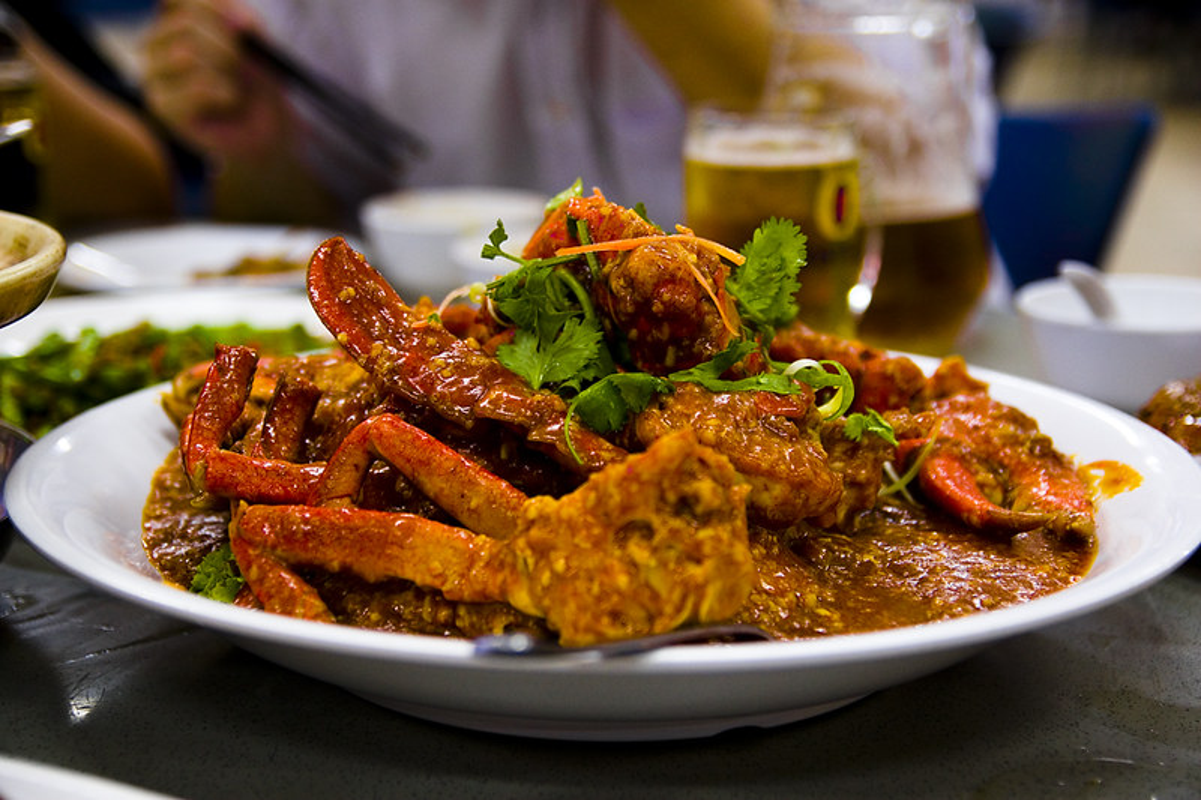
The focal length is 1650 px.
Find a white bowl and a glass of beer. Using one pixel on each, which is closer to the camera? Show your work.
White bowl: at (437, 231), depth: about 89.5 cm
Glass of beer: at (782, 189), depth: about 72.6 cm
Compare the depths: 72.6 < 89.5
Closer to the camera: glass of beer
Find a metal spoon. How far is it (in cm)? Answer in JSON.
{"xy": [614, 649], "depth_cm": 47.1}
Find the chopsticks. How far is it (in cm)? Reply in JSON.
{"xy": [340, 105], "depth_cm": 100.4}
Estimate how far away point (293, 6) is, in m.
1.283
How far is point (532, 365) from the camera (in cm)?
53.4
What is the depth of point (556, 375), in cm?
53.2
